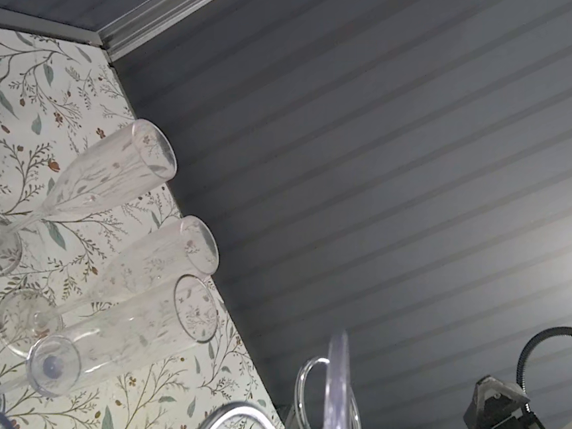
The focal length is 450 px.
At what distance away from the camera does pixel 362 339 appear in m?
0.835

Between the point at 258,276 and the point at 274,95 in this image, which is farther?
the point at 258,276

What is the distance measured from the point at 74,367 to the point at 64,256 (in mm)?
227

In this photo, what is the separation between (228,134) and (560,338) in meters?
0.685

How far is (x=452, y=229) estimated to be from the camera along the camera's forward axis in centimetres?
75.1

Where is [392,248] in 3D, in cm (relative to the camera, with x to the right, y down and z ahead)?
(19.6, 5.8, 78.5)

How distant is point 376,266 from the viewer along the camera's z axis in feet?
2.628

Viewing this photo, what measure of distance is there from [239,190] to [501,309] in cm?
51.6

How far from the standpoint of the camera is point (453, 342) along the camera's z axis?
790 mm

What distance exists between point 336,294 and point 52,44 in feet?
1.898

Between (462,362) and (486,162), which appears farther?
(462,362)

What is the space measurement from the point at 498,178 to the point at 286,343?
19.24 inches

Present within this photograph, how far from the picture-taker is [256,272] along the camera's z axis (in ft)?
2.841

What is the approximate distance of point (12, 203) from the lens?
519mm

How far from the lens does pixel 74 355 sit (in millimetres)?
356

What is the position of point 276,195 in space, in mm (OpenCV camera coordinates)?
(-13, -31, 825)

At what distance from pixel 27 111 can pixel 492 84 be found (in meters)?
0.661

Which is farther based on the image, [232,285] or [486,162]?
[232,285]

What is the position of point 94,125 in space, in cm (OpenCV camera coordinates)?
(-27.3, -11.9, 68.7)

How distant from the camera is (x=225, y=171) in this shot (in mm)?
845

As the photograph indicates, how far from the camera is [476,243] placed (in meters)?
0.745

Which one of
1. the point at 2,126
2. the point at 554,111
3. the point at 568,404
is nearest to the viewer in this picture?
the point at 2,126

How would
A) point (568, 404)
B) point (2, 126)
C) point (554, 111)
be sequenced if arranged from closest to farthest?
point (2, 126)
point (554, 111)
point (568, 404)
